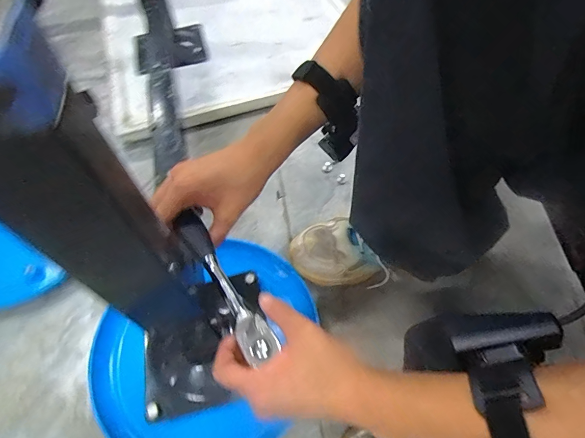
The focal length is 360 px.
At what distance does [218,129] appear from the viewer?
71.5cm

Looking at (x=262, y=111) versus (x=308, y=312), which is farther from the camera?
(x=262, y=111)

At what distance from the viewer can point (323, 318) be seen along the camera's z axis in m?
0.495

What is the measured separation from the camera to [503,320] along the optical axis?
0.256 m

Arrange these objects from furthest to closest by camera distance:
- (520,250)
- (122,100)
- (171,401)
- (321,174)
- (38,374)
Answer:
(122,100), (321,174), (520,250), (38,374), (171,401)

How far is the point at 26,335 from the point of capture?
0.502 m

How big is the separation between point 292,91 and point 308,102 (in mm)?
19

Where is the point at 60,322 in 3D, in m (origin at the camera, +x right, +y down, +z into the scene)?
(-0.333, 0.149, 0.514)

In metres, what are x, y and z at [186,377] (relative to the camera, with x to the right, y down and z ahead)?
(-0.132, 0.198, 0.446)

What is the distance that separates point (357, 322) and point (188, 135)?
46.6 cm

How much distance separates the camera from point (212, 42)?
33.63 inches

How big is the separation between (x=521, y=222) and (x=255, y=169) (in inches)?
16.95

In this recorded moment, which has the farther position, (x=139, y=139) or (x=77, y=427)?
(x=139, y=139)

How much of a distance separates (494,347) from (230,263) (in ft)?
1.180

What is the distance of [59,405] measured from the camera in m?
0.457

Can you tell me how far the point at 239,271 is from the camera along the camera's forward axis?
0.522 m

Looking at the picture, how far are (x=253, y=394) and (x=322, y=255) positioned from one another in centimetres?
24.3

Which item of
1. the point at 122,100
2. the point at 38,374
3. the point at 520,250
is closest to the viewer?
the point at 38,374

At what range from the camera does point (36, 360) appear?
48.4 centimetres

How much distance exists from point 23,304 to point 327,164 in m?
0.519

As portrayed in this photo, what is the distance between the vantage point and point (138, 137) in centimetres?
69.6

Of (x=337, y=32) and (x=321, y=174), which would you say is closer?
(x=337, y=32)

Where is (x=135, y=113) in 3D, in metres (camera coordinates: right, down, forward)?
(-0.317, -0.212, 0.721)
